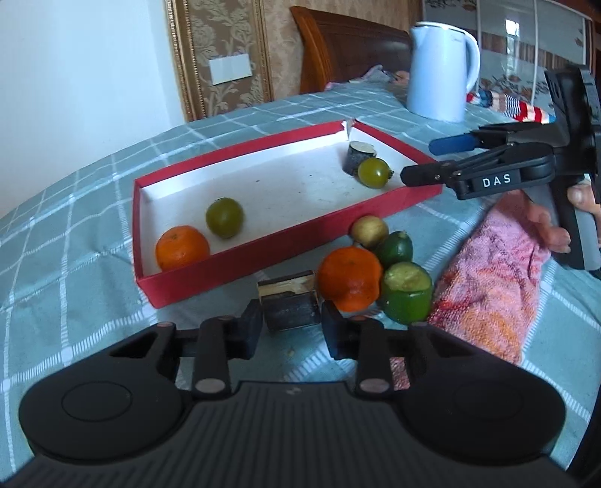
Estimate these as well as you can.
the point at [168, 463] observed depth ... 34 millimeters
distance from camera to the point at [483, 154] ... 169 millimeters
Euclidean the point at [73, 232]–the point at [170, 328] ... 309 millimeters
